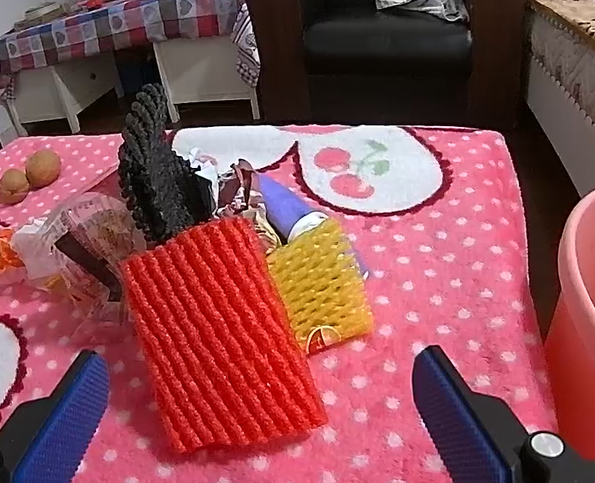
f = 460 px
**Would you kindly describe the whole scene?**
An assortment of items, including foam netting, crumpled wrappers and clear plastic packaging, is piled on a surface covered with a pink polka-dot cloth. Two gripper fingers reach in from the lower edges of the view. In the background there are a black seat and white furniture with a checked cloth on top.

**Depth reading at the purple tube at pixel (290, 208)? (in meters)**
0.263 m

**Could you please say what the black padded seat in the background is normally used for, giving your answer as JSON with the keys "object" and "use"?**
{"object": "black padded seat", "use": "sitting on"}

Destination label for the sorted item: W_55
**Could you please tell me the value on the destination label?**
W_55

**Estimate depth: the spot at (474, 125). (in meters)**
1.426 m

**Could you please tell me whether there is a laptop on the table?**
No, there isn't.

